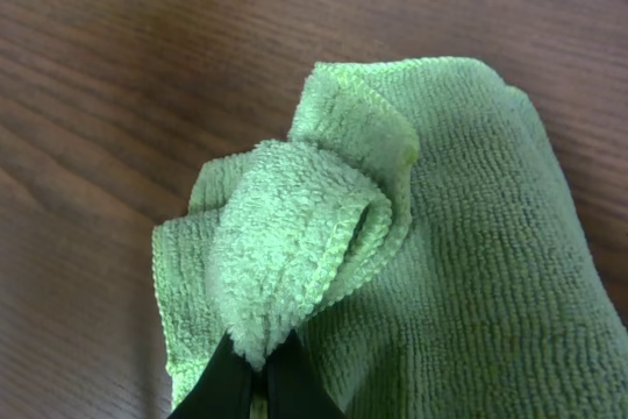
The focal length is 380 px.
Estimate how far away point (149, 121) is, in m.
0.178
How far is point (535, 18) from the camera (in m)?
0.182
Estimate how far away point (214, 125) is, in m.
0.175
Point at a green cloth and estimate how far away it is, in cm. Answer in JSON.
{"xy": [418, 260], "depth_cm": 10.5}
